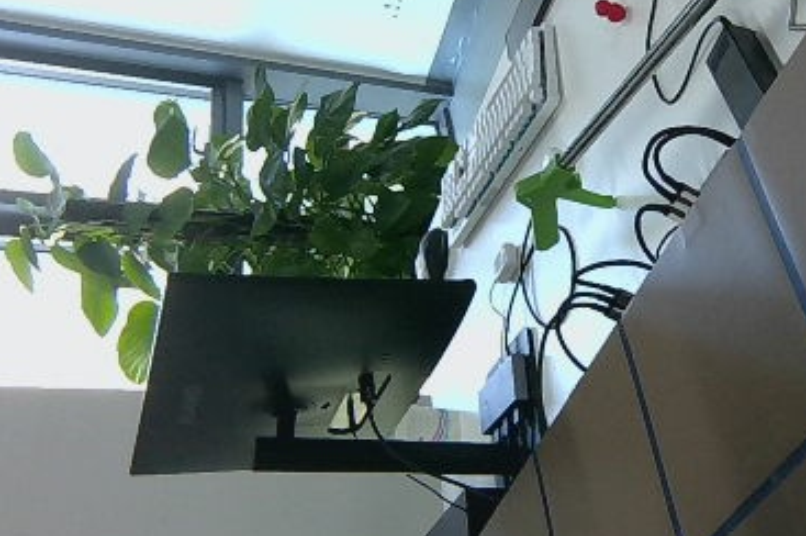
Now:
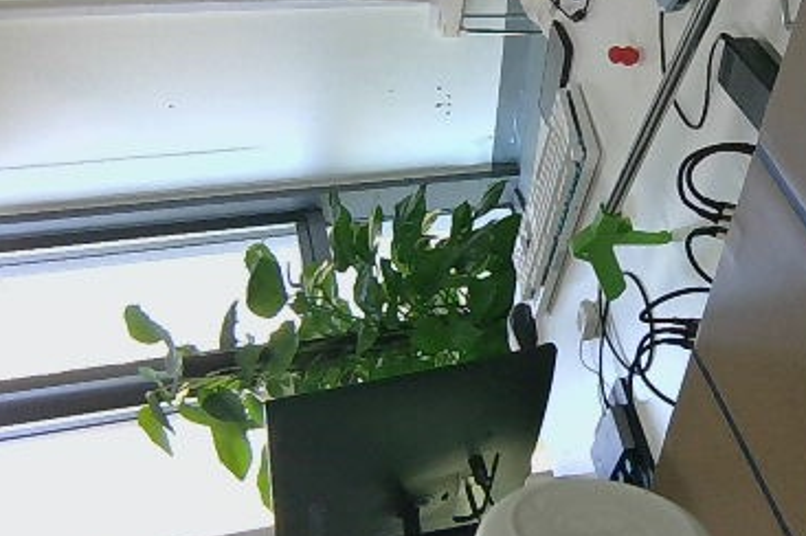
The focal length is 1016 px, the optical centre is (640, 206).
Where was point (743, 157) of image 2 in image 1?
[718, 145]
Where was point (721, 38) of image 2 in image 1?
[719, 21]
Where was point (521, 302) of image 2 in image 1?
[439, 228]
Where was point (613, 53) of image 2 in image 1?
[600, 6]
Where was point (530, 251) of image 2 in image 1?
[462, 180]
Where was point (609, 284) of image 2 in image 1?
[543, 235]
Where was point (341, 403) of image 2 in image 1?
[244, 292]
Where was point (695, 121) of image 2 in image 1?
[669, 96]
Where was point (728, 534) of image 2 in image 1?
[611, 508]
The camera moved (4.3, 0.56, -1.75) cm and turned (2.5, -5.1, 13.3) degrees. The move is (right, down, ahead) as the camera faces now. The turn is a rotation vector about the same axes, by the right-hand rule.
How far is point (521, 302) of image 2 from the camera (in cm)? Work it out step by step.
In image 1: (439, 228)
Lens distortion: small
Without the rotation = (439, 228) rotated by (-2.5, 5.1, -13.3) degrees = (546, 306)
Shift in x = 546 - 521 = 25 px
Pixels from centre = 546 - 640 = -94 px
Depth = (focal length × move right - pixels from centre × move ahead) / shift = (1016 × 4.3 - (-94) × (-1.75)) / 25 = (4368.8 - 164.5) / 25 = 4204.3 / 25 = 168.2 cm
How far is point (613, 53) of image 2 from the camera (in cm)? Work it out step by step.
In image 1: (600, 6)
Lens distortion: small
Without the rotation = (600, 6) rotated by (-2.5, 5.1, -13.3) degrees = (650, 56)
Shift in x = 650 - 613 = 37 px
Pixels from centre = 650 - 640 = 10 px
Depth = (focal length × move right - pixels from centre × move ahead) / shift = (1016 × 4.3 - 10 × (-1.75)) / 37 = (4368.8 - (-17.5)) / 37 = 4386.3 / 37 = 118.5 cm
